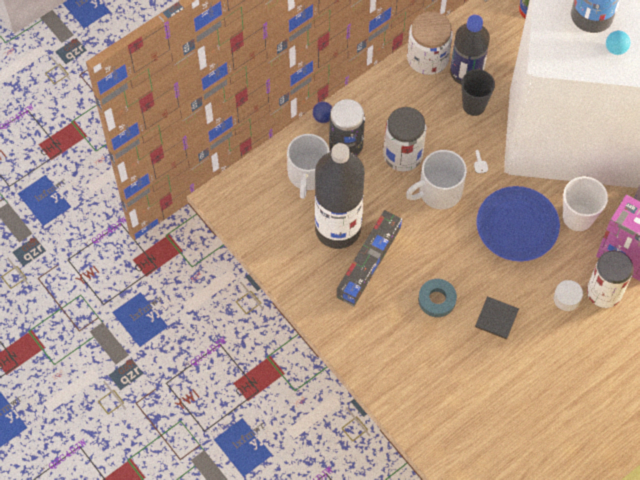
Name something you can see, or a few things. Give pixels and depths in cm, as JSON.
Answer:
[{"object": "mug", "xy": [305, 160], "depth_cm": 305.5}, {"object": "jar", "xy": [429, 43], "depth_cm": 303.9}]

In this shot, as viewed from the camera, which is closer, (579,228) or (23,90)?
(579,228)

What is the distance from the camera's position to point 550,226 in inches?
117.63

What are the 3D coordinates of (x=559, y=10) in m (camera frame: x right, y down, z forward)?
(0.419, -0.401, 2.766)

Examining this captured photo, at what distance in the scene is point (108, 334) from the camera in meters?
3.624

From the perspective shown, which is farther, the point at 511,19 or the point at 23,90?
the point at 23,90

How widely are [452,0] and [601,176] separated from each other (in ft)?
3.335

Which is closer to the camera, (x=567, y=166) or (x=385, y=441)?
(x=567, y=166)

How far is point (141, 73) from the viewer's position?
10.323ft

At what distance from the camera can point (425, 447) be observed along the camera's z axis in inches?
111.01

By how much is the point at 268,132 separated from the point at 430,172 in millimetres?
804

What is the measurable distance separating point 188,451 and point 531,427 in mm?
959

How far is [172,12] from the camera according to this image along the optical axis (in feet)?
10.040

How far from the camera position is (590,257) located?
297.5 cm

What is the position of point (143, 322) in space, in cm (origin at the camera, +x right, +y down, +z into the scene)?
(-40.6, 19.0, 363.6)

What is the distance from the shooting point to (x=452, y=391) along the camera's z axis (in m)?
2.864

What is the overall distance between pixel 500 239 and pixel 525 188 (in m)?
0.113

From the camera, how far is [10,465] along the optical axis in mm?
3494
